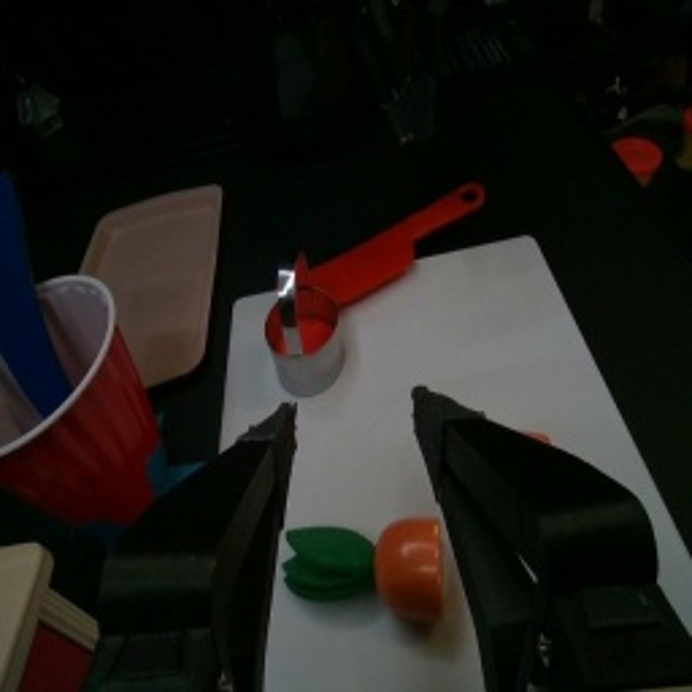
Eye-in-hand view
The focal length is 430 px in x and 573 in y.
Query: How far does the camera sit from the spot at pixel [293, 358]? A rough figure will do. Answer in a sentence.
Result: The spot at pixel [293, 358] lies at roughly 34 cm from the camera.
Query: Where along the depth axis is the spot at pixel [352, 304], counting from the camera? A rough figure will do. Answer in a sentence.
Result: Relative to the camera, the spot at pixel [352, 304] sits at a depth of 40 cm.
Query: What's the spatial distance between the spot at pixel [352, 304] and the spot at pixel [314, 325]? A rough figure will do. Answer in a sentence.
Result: The Euclidean distance from the spot at pixel [352, 304] to the spot at pixel [314, 325] measures 5 cm.
